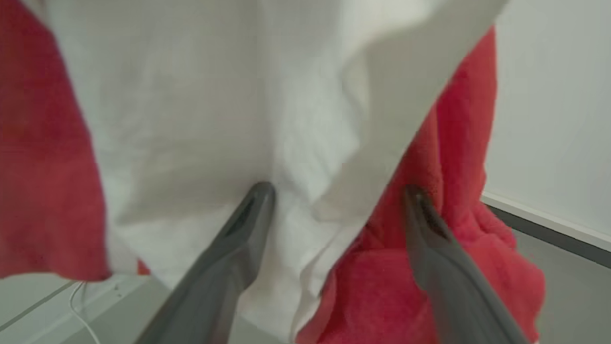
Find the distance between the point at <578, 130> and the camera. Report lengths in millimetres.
500mm
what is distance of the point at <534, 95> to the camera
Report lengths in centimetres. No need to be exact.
53cm
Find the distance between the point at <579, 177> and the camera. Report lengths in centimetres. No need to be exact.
54cm
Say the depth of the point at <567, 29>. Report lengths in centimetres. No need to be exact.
44cm
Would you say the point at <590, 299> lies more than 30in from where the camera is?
No
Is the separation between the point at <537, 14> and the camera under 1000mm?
Yes
